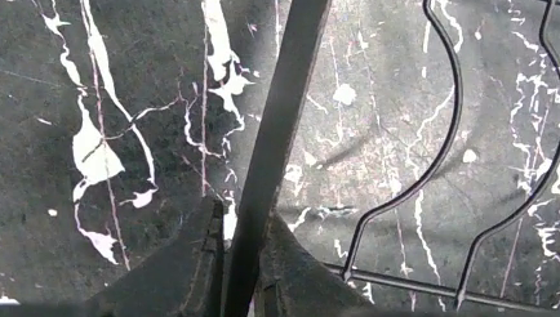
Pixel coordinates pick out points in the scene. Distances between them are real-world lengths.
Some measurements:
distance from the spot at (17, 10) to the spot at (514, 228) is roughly 18 cm
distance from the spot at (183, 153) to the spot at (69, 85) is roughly 4 cm
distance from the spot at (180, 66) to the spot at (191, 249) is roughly 8 cm
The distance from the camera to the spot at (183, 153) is 17 cm.
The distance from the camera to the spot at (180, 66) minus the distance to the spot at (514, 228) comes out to -4 cm.
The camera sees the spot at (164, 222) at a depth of 18 cm.
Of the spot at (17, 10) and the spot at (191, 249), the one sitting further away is the spot at (17, 10).
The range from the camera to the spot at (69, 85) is 16 cm.
